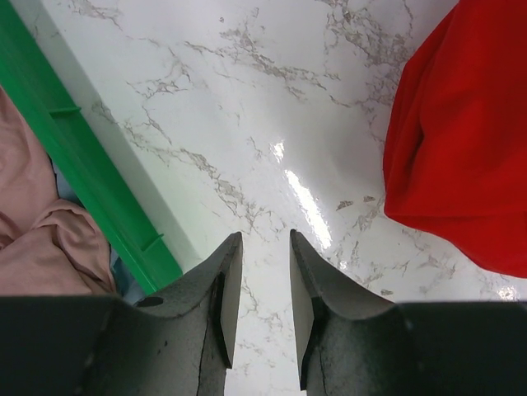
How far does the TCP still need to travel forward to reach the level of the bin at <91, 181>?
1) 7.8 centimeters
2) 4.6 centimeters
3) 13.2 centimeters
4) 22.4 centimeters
1) 7.8 centimeters
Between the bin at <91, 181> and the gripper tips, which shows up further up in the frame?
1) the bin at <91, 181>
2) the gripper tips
1) the bin at <91, 181>
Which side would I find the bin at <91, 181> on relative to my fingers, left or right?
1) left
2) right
1) left
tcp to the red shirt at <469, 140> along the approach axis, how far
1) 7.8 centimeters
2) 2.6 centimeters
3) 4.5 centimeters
3) 4.5 centimeters
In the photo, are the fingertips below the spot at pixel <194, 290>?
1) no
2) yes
1) no
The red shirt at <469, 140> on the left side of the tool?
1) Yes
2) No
2) No
